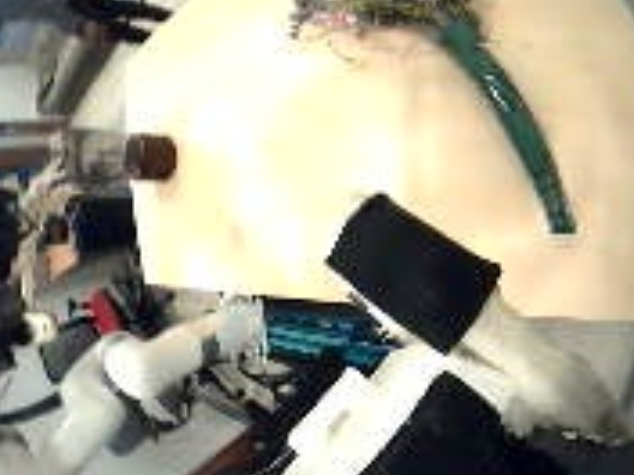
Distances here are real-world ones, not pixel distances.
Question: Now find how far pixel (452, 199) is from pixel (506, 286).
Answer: They're about 132 millimeters apart.

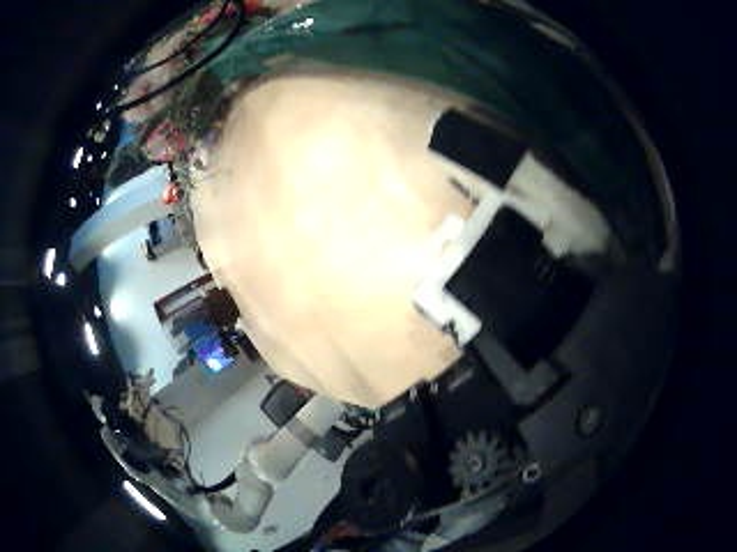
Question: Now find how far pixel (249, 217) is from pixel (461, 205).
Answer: They're about 198 millimeters apart.

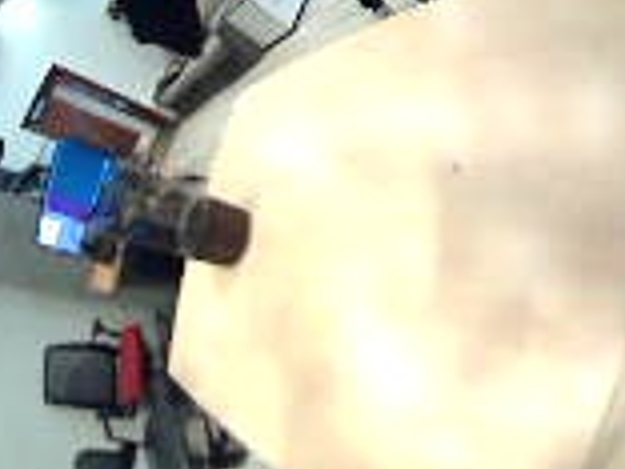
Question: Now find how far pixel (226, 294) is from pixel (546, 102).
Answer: They're about 577 millimeters apart.

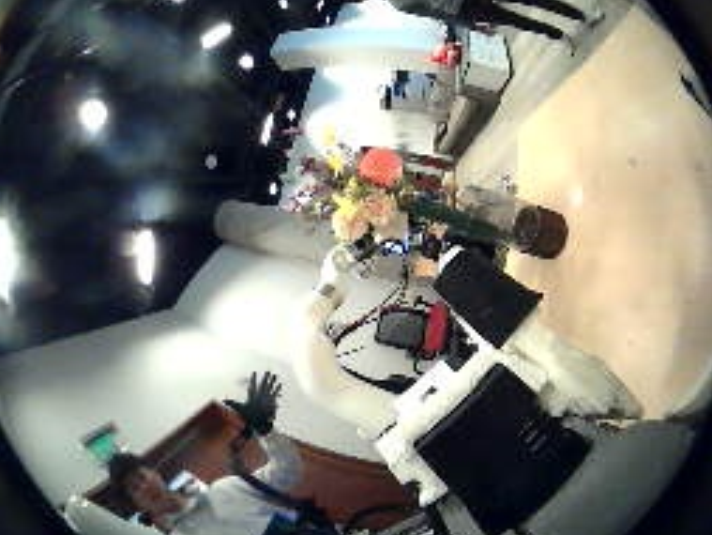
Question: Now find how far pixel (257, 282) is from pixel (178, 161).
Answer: They're about 1996 millimeters apart.

